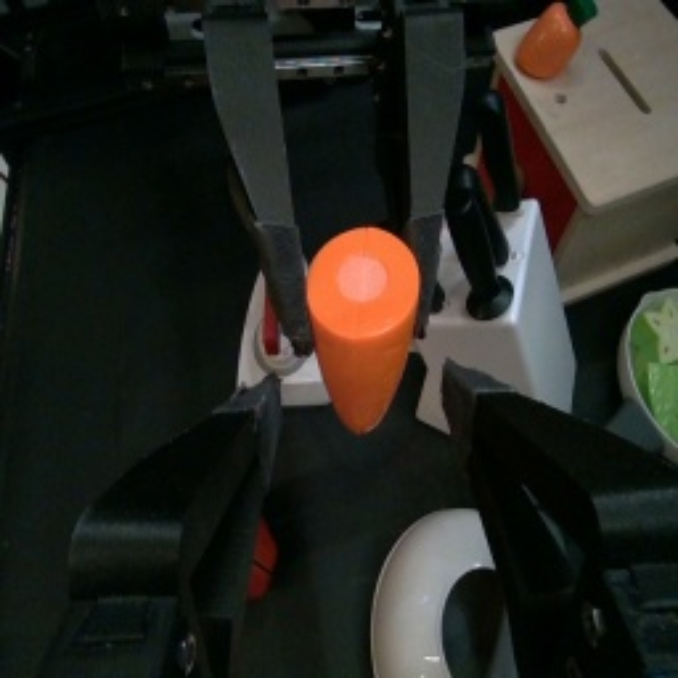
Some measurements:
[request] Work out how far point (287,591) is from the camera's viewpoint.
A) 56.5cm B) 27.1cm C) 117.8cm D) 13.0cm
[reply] B) 27.1cm
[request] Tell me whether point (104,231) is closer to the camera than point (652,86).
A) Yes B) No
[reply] B) No
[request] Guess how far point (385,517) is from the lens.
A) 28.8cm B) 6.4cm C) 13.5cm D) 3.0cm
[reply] A) 28.8cm
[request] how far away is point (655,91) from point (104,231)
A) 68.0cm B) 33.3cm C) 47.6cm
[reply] C) 47.6cm
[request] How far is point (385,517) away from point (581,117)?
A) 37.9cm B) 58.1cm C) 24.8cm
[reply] C) 24.8cm
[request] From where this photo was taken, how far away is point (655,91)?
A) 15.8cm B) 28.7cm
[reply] B) 28.7cm
